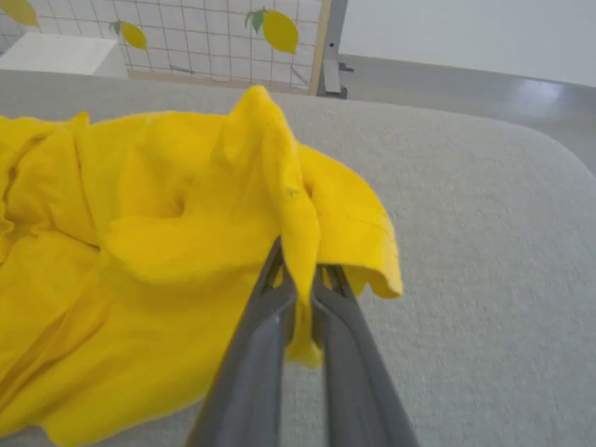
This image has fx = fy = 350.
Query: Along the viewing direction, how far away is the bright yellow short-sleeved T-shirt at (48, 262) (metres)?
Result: approximately 0.199 metres
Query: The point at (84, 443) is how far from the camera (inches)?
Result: approximately 6.6 inches
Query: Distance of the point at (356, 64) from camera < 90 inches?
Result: yes
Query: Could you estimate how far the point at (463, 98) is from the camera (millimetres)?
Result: approximately 997 millimetres
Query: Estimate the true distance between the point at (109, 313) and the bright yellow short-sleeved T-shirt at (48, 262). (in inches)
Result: approximately 2.1 inches
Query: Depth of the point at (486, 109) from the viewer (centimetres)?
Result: approximately 98.4 centimetres
